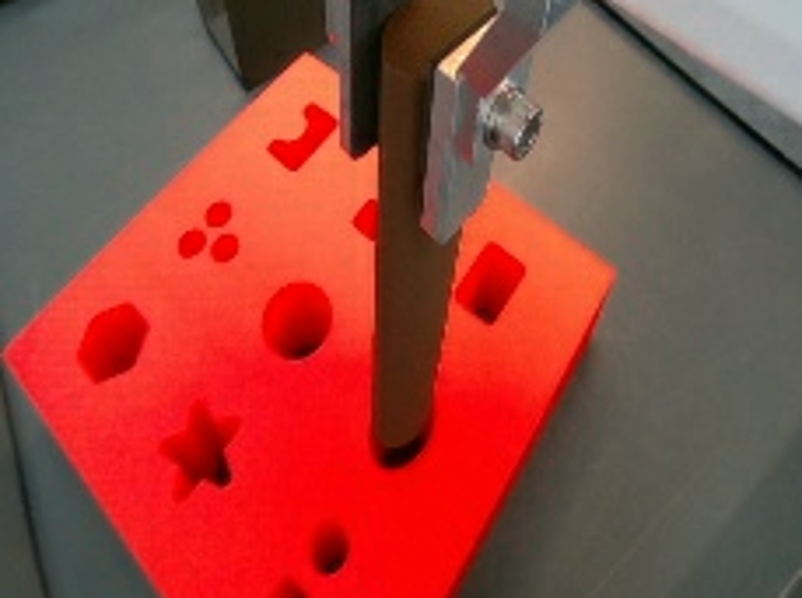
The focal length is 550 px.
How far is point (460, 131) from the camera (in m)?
0.12
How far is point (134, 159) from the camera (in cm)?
41.0
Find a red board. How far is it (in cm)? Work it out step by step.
Position in the image: (204, 375)
Opposite edges: (95, 260), (484, 528)
Size in the image = sqrt((484 - 95)^2 + (528 - 260)^2) = 472 px
True size ≈ 23.2 cm
Distance = focal length * true size / size in the image = 550 * 23.2 / 472 = 27.0 cm
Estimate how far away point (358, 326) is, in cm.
27.9
